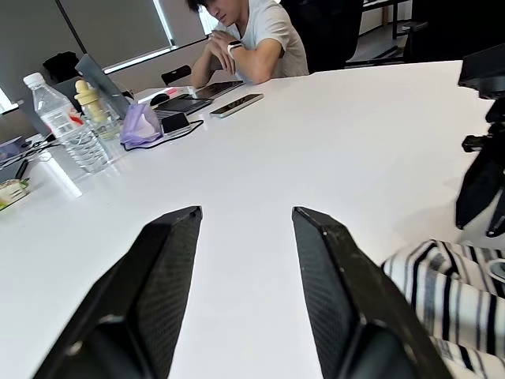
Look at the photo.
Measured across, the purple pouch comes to 111 mm.
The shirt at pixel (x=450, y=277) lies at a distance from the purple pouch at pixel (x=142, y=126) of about 712 mm.
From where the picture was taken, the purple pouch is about 656 mm away.
